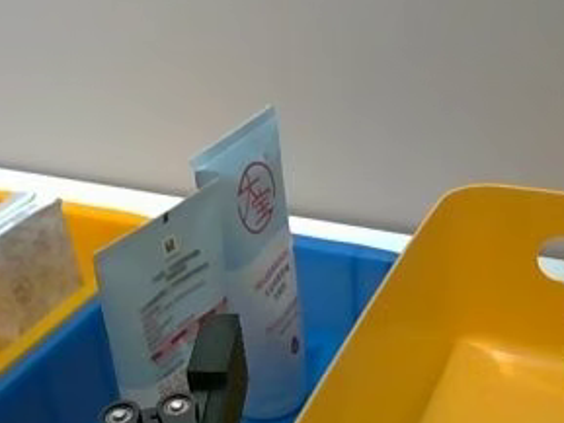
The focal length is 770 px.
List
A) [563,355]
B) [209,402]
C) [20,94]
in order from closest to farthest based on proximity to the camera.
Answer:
[209,402] < [563,355] < [20,94]

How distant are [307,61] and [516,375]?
0.979 feet

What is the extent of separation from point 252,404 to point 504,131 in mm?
291

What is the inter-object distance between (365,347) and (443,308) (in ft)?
0.486

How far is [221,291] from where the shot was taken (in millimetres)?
354

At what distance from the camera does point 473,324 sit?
494mm

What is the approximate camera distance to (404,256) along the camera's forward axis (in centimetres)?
38.7

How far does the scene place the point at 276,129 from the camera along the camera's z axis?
15.28 inches

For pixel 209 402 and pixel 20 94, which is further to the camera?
pixel 20 94

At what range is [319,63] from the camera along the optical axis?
2.025 ft

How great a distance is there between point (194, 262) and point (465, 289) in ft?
0.723

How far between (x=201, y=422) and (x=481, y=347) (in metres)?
0.368

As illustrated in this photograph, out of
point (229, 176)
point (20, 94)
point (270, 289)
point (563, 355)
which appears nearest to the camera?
point (229, 176)

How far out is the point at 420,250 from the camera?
1.355ft

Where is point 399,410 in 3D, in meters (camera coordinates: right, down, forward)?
(0.062, 0.106, 0.400)

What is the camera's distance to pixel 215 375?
0.551 ft

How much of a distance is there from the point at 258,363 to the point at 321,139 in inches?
10.73

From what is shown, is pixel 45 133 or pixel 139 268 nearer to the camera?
pixel 139 268

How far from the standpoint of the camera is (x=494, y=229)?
1.508ft

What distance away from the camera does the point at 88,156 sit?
76.8cm

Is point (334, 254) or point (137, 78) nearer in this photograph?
point (334, 254)

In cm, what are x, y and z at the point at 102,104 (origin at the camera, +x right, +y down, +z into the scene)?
(-16.1, -9.7, 72.9)

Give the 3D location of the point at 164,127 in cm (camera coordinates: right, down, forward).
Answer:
(-10.3, -7.5, 71.3)
